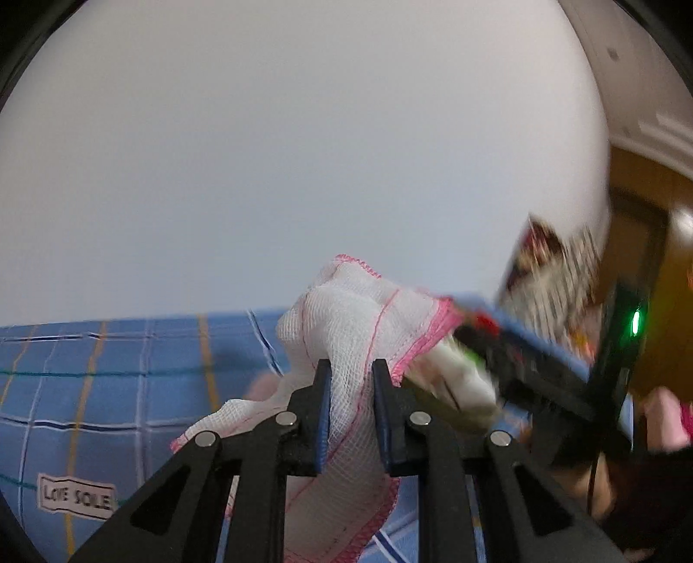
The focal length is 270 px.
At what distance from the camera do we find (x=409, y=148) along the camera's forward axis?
40.9 cm

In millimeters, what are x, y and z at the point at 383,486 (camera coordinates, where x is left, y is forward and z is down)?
(-14, 93, 79)

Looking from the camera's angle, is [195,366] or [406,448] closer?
[406,448]

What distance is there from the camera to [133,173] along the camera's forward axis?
0.228 m

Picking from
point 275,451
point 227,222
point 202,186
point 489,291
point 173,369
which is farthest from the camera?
point 489,291

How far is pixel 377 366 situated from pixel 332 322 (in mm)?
37

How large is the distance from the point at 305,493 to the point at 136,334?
1.064 feet

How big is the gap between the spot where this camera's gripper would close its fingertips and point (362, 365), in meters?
0.009

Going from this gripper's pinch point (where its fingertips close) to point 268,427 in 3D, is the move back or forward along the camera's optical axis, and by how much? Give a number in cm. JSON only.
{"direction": "back", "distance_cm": 5.6}

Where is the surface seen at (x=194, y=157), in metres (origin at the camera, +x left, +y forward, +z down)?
(0.195, 0.264, -0.175)

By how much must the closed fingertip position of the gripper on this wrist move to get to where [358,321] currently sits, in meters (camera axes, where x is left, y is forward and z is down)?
(-0.005, 0.012, -0.022)

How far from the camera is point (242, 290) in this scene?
1.271ft

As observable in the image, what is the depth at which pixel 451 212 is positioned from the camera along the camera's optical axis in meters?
0.535

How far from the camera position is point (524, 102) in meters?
0.484

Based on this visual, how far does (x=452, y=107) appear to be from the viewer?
0.400 meters

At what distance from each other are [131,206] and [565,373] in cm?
44.6

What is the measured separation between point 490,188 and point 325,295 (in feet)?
2.014

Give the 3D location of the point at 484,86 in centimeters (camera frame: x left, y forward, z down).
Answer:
(-29.7, 40.3, -46.5)

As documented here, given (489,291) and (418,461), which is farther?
(489,291)

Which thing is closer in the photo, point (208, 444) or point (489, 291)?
point (208, 444)

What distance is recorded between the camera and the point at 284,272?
412mm

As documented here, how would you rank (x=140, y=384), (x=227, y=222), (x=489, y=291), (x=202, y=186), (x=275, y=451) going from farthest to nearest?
(x=489, y=291) > (x=227, y=222) > (x=202, y=186) > (x=140, y=384) > (x=275, y=451)

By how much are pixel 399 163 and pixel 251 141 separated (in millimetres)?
248

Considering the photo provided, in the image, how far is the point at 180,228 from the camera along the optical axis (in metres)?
0.298

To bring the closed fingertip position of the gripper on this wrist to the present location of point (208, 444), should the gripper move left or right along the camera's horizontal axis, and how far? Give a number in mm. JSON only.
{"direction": "left", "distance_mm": 42}

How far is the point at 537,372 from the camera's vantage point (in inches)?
4.51

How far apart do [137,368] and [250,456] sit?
0.903ft
